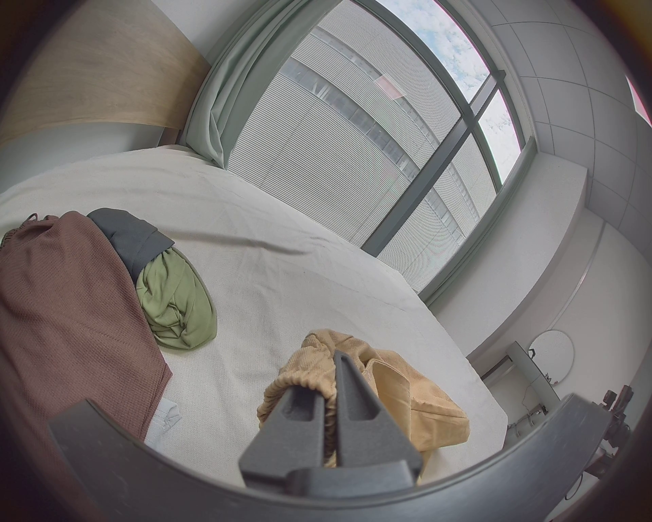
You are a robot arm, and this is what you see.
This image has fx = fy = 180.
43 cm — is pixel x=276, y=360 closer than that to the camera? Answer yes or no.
Yes
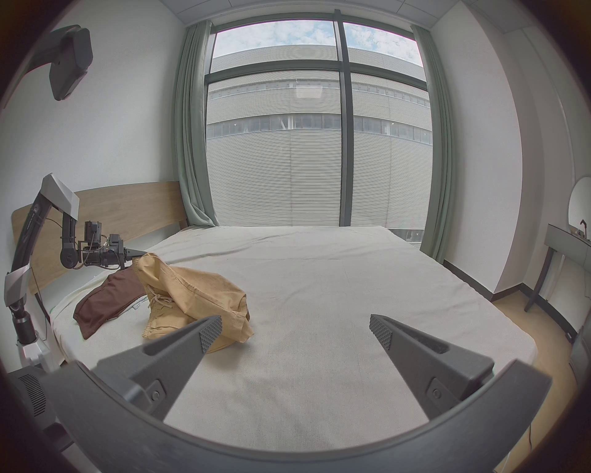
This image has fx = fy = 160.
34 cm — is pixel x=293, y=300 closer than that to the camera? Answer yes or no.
No
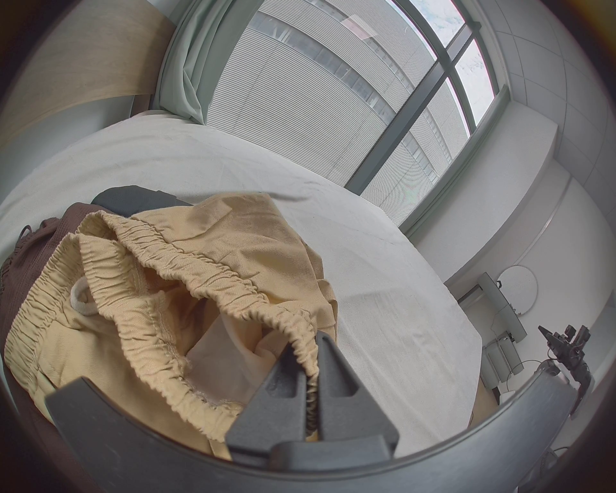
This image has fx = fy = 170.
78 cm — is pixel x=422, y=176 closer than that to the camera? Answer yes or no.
No
